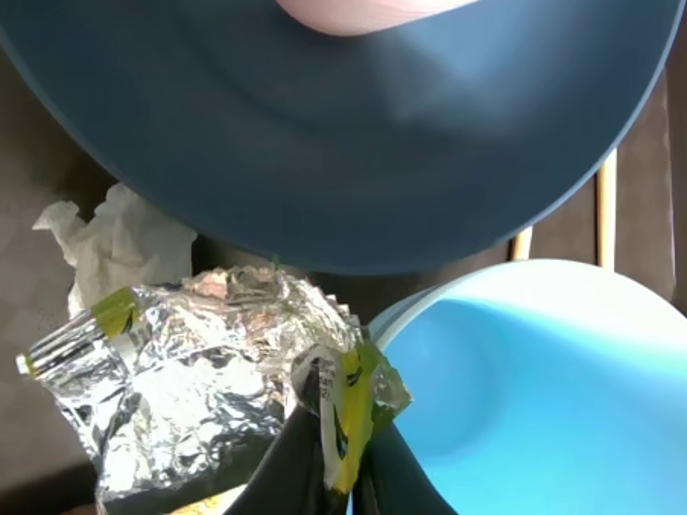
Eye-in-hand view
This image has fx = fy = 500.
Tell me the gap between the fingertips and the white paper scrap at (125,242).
It measures 7.4 centimetres.
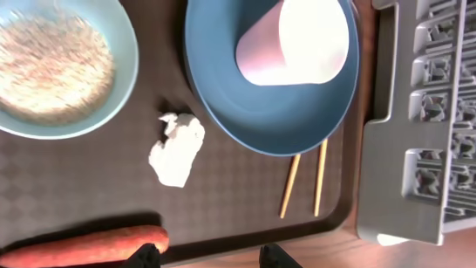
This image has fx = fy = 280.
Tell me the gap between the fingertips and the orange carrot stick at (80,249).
It measures 17.3 centimetres.
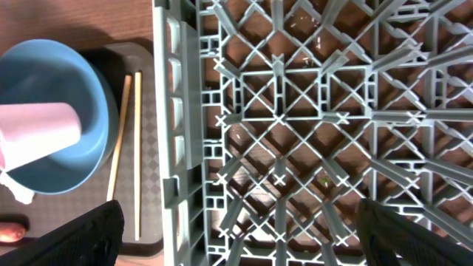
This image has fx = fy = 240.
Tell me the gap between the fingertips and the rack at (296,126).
It measures 21.3 centimetres.
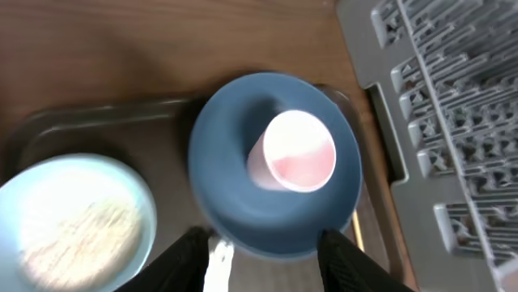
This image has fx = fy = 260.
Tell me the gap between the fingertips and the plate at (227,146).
It measures 21.8 centimetres.
